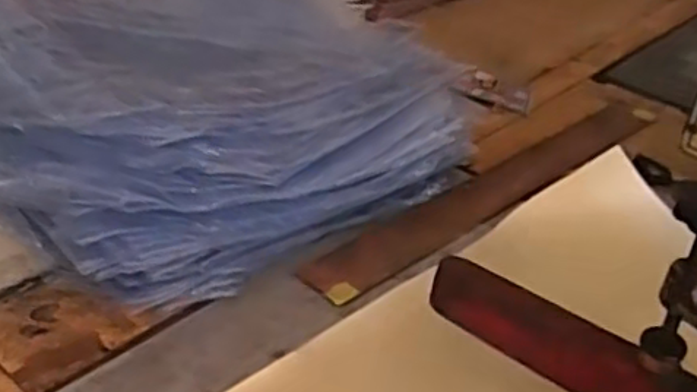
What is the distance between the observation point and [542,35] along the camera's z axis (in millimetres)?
1075

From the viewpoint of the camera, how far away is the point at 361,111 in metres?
0.649

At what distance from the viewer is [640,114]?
2.952ft

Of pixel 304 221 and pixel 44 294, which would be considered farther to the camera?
pixel 304 221

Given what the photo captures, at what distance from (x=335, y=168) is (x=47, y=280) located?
0.216 m

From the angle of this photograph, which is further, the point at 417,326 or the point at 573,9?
the point at 573,9

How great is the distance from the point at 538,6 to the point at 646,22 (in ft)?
0.523

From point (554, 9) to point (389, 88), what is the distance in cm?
57.7

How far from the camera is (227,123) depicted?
1.901 feet

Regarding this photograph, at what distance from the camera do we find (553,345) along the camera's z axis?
0.467 meters

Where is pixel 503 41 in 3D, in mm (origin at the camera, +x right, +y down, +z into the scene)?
(193, -192, 1033)

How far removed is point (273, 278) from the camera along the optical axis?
58.0cm

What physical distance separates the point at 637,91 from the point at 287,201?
55.1cm

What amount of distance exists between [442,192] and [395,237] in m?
0.095

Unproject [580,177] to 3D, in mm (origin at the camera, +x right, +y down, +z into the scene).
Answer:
(183, -14, 656)

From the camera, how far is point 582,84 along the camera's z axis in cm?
95.5

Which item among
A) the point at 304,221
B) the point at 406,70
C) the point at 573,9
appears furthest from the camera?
the point at 573,9

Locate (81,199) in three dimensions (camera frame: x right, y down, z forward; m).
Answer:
(-0.164, 0.002, 0.507)

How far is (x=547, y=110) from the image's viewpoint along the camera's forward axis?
2.891ft

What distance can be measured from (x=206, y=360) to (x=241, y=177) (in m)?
0.127

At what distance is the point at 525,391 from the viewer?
0.510 meters

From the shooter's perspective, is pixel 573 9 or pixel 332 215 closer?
pixel 332 215

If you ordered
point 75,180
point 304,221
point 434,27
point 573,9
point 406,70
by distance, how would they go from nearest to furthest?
1. point 75,180
2. point 304,221
3. point 406,70
4. point 434,27
5. point 573,9
